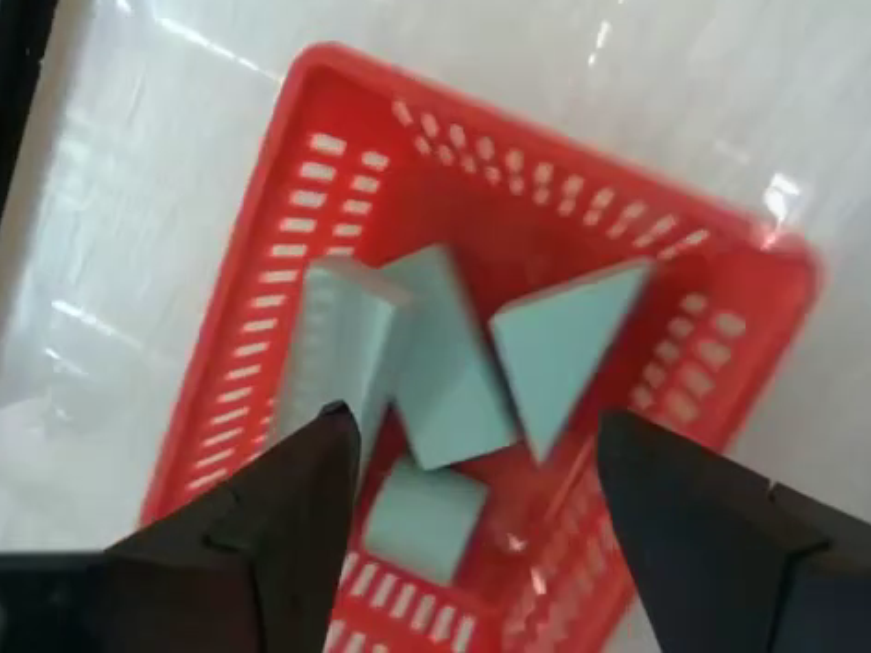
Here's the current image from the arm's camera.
Input: What's the lateral misalignment of the teal block at (554, 329) relative to the jaws? In m, please. No need to be exact. Answer in a sentence.
Output: The left/right displacement of the teal block at (554, 329) relative to the tool tip is 0.02m to the right.
Input: how far in front of the tool tip is the teal block at (554, 329), along the approach
In m, please. No need to be exact. Answer in a sentence.
Output: Along where the gripper points, the separation between its tips and the teal block at (554, 329) is 0.05m.
